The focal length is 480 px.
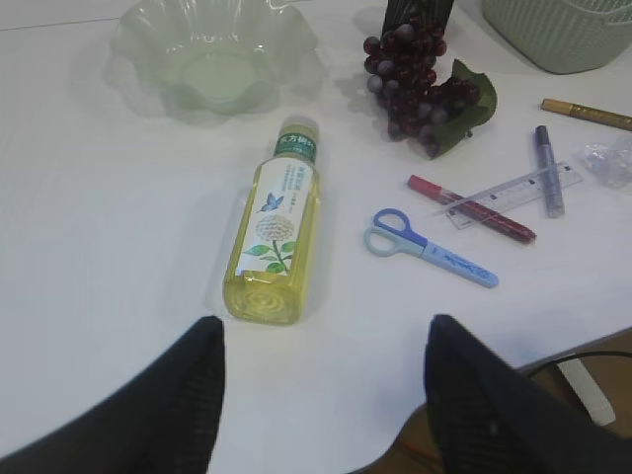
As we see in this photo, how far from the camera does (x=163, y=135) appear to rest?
512mm

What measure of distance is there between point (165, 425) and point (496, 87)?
62.0 centimetres

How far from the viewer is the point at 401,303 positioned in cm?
40.9

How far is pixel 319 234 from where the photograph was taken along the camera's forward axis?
44.7 centimetres

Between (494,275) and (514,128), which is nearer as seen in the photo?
(494,275)

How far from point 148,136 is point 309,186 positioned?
0.209 m

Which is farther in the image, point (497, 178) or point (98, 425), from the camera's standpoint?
point (497, 178)

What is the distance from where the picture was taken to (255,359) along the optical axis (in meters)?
0.370

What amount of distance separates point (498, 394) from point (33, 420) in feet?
1.153

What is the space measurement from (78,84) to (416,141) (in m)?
0.385

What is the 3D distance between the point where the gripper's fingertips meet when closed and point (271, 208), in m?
0.266

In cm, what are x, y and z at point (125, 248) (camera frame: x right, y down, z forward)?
(-16.5, 2.4, 42.3)

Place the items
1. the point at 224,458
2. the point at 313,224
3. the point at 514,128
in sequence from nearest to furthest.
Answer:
the point at 224,458 → the point at 313,224 → the point at 514,128

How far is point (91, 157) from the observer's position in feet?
1.593

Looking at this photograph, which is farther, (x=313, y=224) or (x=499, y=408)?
(x=313, y=224)

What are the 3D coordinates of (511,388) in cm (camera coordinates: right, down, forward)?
(3.3, 2.9, 8.4)

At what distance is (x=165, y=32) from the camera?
0.581m

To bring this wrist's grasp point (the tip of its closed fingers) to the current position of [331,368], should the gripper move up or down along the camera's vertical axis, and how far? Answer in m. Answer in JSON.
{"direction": "down", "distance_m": 0.081}

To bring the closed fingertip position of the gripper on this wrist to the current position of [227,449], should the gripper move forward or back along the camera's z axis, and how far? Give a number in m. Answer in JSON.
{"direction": "forward", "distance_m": 0.210}

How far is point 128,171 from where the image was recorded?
47.7cm

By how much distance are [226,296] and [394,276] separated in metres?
0.149

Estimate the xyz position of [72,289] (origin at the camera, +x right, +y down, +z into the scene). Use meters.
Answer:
(-0.197, 0.056, 0.394)

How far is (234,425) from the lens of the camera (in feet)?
1.116

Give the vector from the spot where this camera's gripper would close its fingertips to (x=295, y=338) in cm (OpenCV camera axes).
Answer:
(-1.9, 6.1, 26.2)

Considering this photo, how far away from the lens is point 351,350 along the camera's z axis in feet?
1.249

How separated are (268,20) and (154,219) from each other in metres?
0.302

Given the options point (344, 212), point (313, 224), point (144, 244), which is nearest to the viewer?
point (313, 224)
